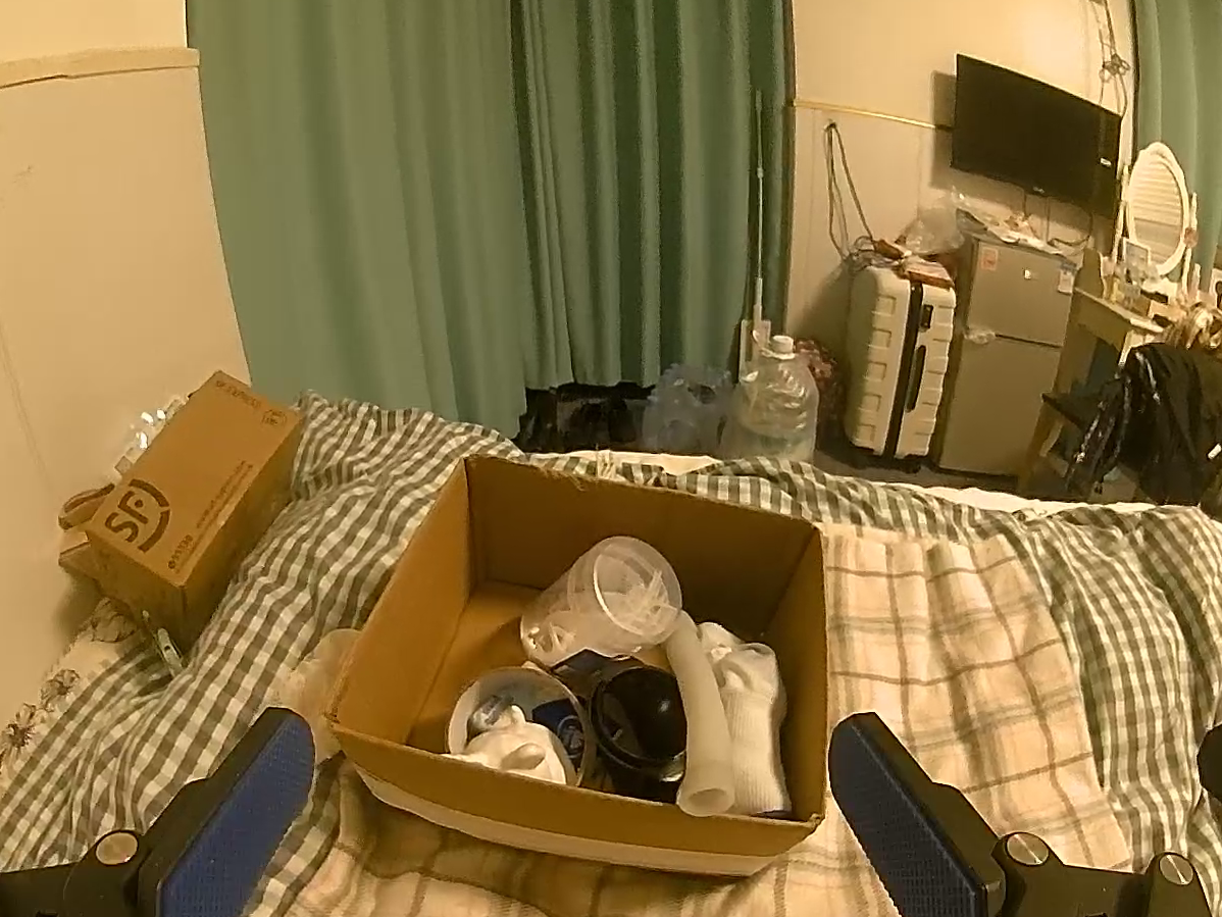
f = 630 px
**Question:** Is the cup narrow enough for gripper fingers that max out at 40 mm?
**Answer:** no

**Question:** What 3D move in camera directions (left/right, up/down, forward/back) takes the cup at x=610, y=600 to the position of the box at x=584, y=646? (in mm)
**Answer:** left: 13 mm, then down: 26 mm, then forward: 12 mm

